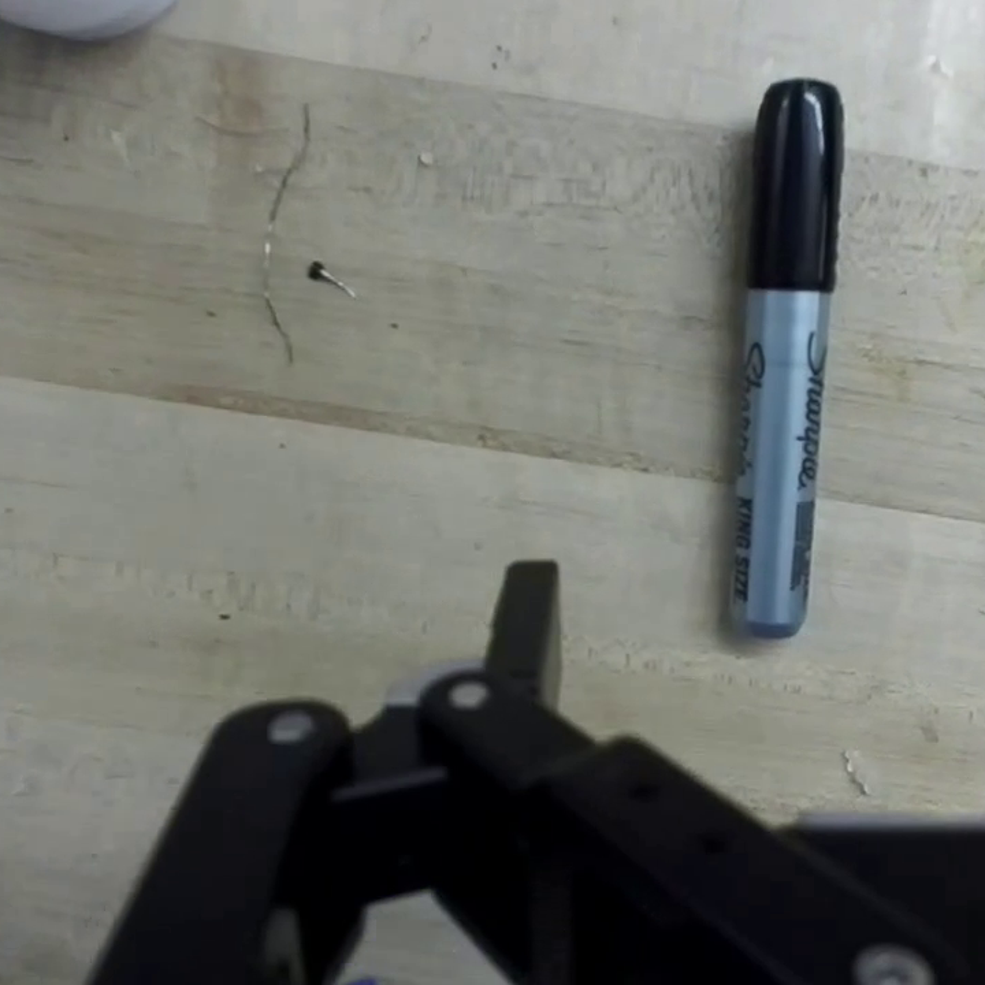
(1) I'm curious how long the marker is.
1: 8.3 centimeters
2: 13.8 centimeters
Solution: 2
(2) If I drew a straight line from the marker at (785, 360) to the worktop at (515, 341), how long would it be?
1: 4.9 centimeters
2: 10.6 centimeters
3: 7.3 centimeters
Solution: 3
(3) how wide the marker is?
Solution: 2.0 centimeters
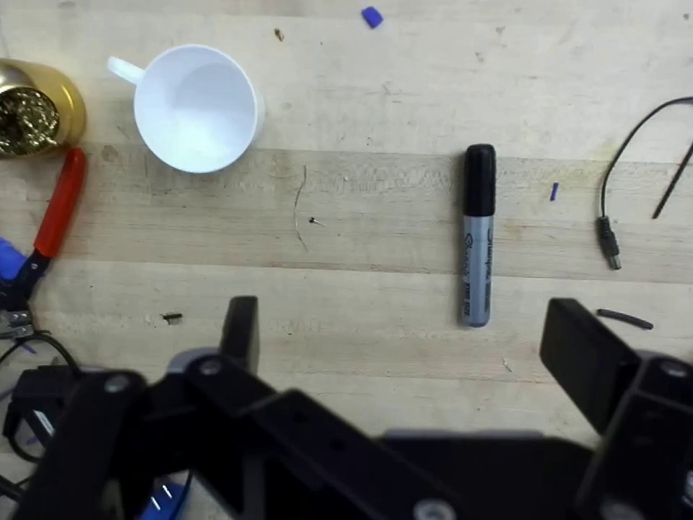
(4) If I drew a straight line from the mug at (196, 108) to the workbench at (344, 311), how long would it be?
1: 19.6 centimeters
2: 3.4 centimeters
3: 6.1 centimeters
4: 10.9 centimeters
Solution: 1
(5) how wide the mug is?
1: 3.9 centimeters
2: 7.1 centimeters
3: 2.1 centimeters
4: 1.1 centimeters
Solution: 2
